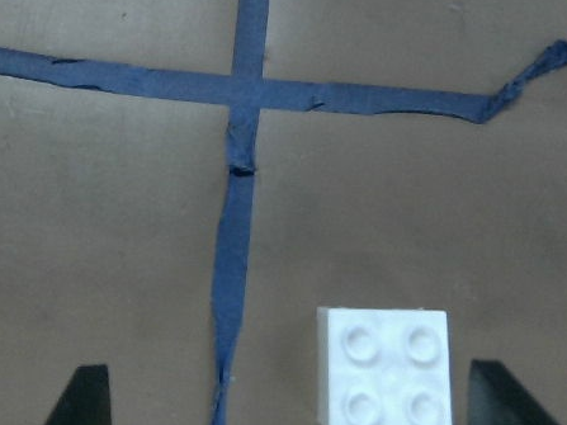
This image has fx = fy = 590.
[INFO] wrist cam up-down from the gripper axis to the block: Up 2 mm.
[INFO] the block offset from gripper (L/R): Right 26 mm.
